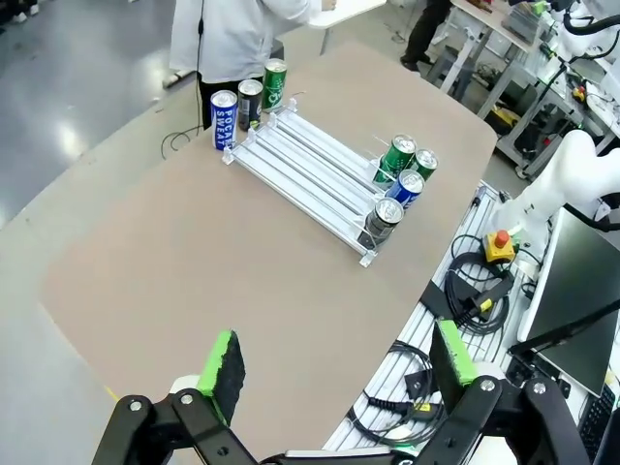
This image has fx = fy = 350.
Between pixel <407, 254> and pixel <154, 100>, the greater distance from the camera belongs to pixel <154, 100>.
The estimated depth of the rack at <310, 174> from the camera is 2.5ft.
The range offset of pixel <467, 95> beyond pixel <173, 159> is 6.2ft.
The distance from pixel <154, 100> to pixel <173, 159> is 5.6ft.
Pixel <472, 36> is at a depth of 5.6ft.
